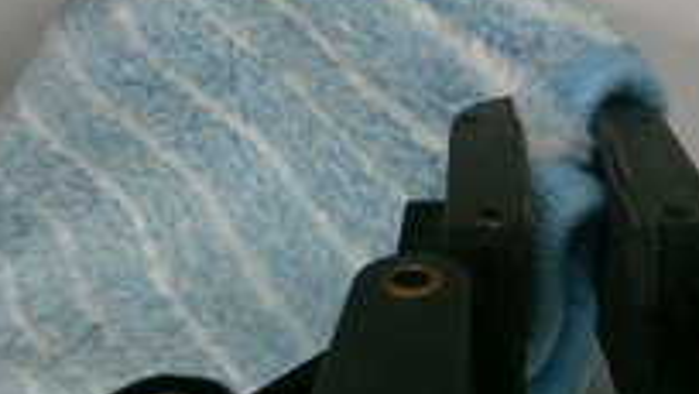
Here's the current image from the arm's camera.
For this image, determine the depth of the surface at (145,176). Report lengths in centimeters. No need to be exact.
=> 17
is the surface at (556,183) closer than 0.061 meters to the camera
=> nope
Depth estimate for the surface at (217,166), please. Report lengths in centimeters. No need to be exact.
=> 15
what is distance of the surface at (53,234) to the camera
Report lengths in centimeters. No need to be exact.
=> 19
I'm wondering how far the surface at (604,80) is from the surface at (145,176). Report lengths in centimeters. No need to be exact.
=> 11
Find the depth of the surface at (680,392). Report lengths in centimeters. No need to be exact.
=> 7
